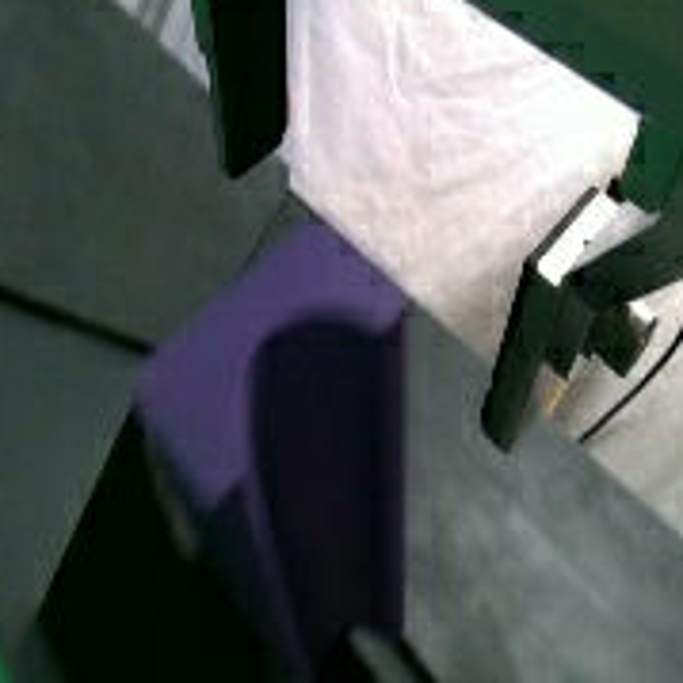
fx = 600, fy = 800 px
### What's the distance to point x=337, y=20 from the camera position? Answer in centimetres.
80.4

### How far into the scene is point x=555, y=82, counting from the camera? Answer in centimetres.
65.4

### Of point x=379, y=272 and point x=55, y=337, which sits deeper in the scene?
point x=55, y=337

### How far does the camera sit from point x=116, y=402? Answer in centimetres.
37.3

